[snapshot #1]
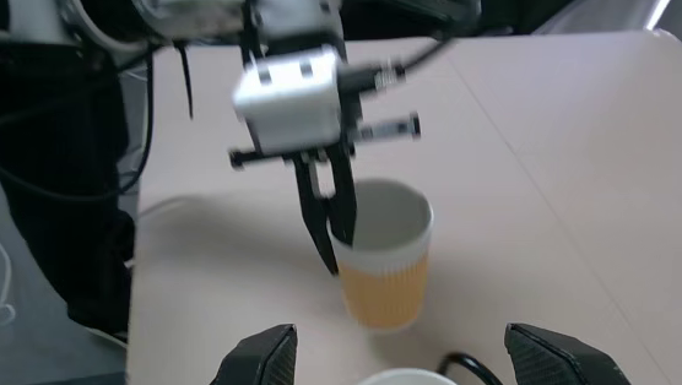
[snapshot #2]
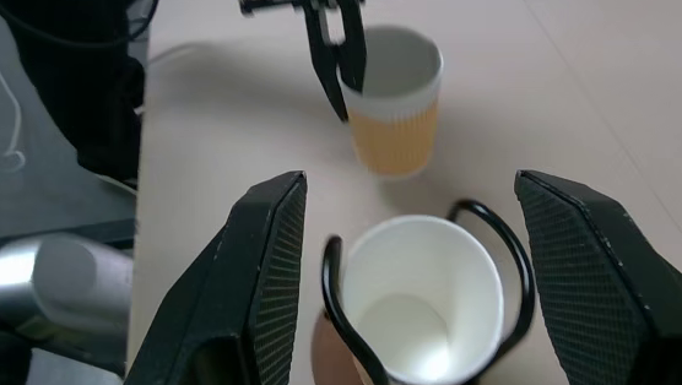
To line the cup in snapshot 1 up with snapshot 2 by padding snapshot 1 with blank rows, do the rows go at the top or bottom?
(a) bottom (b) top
a
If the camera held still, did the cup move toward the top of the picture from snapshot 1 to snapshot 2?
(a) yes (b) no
a
